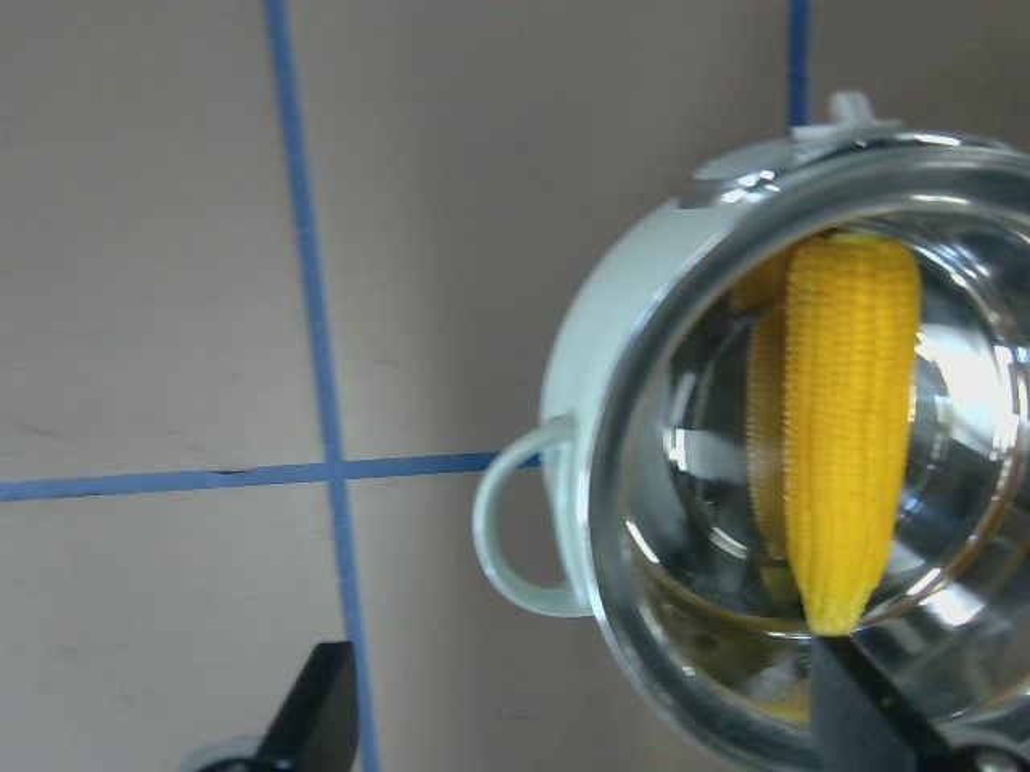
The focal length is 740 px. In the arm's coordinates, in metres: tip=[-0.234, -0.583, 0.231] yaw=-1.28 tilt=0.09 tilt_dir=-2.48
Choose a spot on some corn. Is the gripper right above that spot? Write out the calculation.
Corn: at (853, 285)
Going straight down, the gripper lands at: (541, 482)
Gap right in the image ≈ 0.121 m
Gap up in the image ≈ 0.070 m
Image right, in the arm's axes = (cos(yaw), sin(yaw)) = (cos(-1.28), sin(-1.28)) = (0.287, -0.958)
Image up, in the arm's axes = (-sin(yaw), cos(yaw)) = (0.958, 0.287)
Move = gap right × image right + gap up × image up = 0.121 × (0.287, -0.958) + 0.070 × (0.958, 0.287) = (0.102, -0.096) m
Target = tip + move = (-0.234, -0.583) + (0.102, -0.096) = (-0.132, -0.679) m
Length of the move = √(0.102² + (-0.096)²) = 0.140 m
Lined up (within 0.02 m)? 0.140 ≥ 0.02, so no
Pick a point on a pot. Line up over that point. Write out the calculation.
Pot: at (646, 370)
Going straight down, the gripper lands at: (541, 482)
Gap right in the image ≈ 0.033 m
Gap up in the image ≈ 0.047 m
Image right, in the arm's axes = (cos(yaw), sin(yaw)) = (cos(-1.28), sin(-1.28)) = (0.287, -0.958)
Image up, in the arm's axes = (-sin(yaw), cos(yaw)) = (0.958, 0.287)
Move = gap right × image right + gap up × image up = 0.033 × (0.287, -0.958) + 0.047 × (0.958, 0.287) = (0.054, -0.018) m
Target = tip + move = (-0.234, -0.583) + (0.054, -0.018) = (-0.180, -0.601) m
Length of the move = √(0.054² + (-0.018)²) = 0.057 m
Lined up to begin with (within 0.02 m)? 0.057 ≥ 0.02, so no
